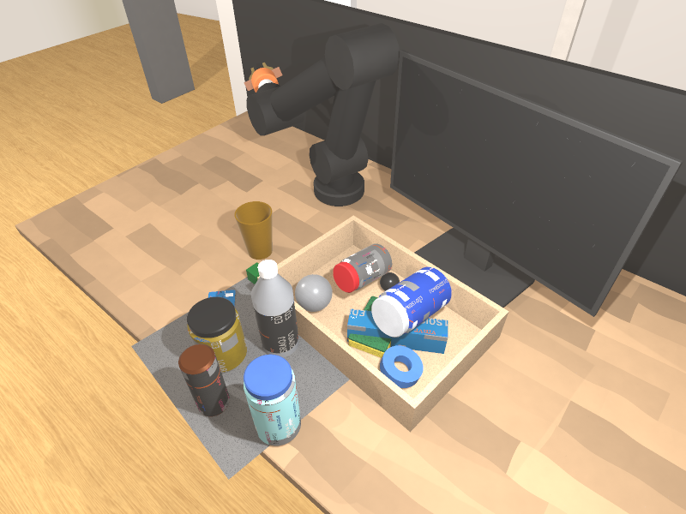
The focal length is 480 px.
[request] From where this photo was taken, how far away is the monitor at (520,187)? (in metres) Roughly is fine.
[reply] 0.81 meters
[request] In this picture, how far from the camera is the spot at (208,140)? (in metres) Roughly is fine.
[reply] 1.40 meters
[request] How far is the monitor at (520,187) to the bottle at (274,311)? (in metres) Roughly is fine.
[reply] 0.46 meters
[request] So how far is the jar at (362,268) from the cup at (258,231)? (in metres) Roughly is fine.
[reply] 0.24 meters
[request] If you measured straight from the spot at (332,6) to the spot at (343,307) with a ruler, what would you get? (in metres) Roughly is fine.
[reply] 0.72 meters
